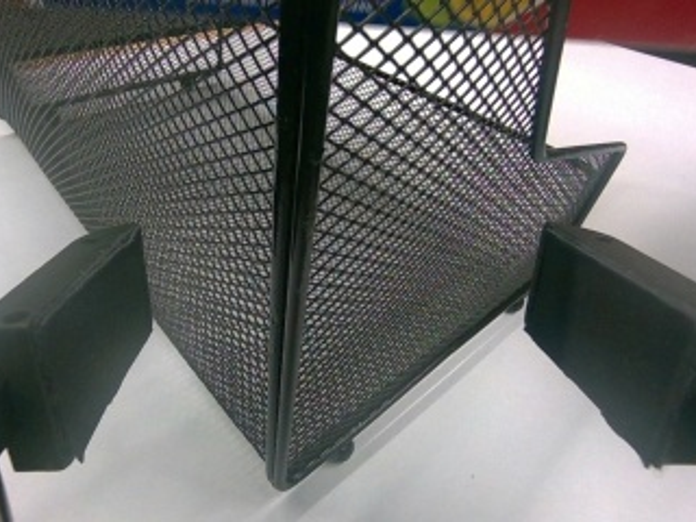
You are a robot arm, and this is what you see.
(1) distance from the spot at pixel [581, 209] to the spot at pixel [529, 122] (millimeters)? Number only.
Solution: 101
(2) distance from the spot at pixel [414, 331] to the spot at pixel [131, 203] (millimeters)? Number only.
Solution: 102
(3) distance from the spot at pixel [407, 490] to the spot at pixel [94, 262] (millimeters)? Number only.
Solution: 130
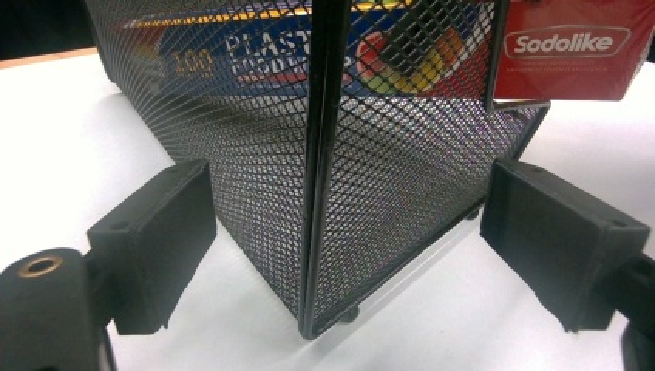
(4) distance from the spot at pixel [490, 68] to the spot at pixel [490, 64] (millimeters)? Number only.
Solution: 2
(5) distance from the spot at pixel [145, 269] to the spot at pixel [505, 334] (millimeters)? Number only.
Solution: 173
(6) distance from the spot at pixel [428, 260] to the spot at pixel [121, 223] (millimeters)? Number only.
Solution: 172
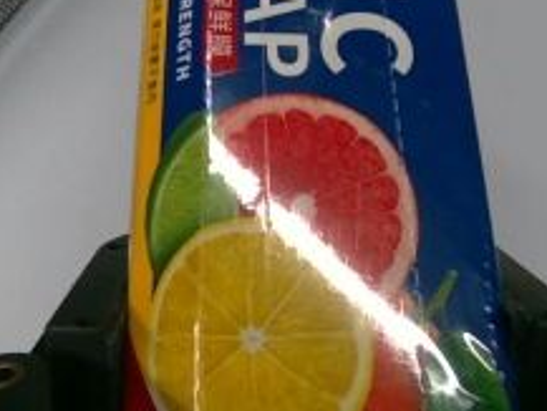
(7) distance from the spot at pixel [404, 31] to the spot at pixel [202, 190] (millimeters)? Number only.
Solution: 37
(8) distance from the spot at pixel [180, 144] to the spot at pixel [495, 329] (millimeters)? Number only.
Solution: 44
(9) distance from the spot at pixel [341, 223] to the spot at pixel [187, 230] (millimeters)? Number only.
Solution: 18
